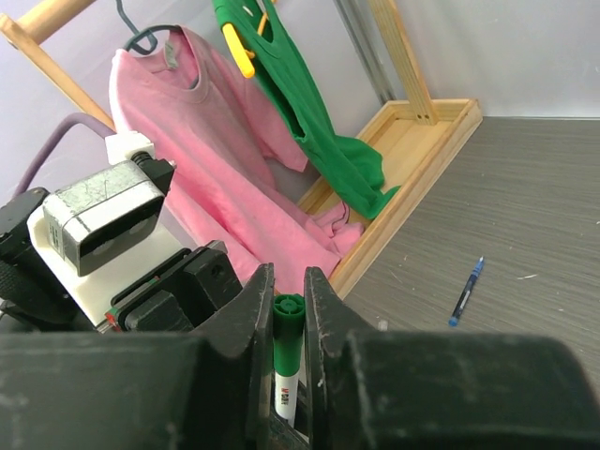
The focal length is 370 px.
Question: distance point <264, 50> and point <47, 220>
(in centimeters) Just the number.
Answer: 40.9

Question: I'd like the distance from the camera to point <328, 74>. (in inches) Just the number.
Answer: 32.4

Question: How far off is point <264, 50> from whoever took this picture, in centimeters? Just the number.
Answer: 48.0

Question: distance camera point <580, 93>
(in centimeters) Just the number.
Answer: 61.5

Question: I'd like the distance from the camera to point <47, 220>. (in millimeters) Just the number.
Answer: 149

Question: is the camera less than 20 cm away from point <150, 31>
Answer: No

